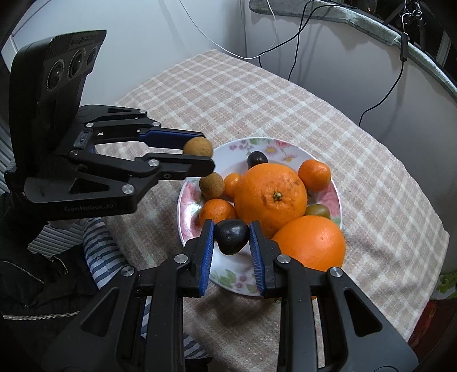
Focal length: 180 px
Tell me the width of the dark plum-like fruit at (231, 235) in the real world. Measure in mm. 23 millimetres
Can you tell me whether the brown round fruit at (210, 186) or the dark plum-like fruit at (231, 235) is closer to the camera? the dark plum-like fruit
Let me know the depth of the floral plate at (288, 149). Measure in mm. 209 millimetres
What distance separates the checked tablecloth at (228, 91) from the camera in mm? 315 millimetres
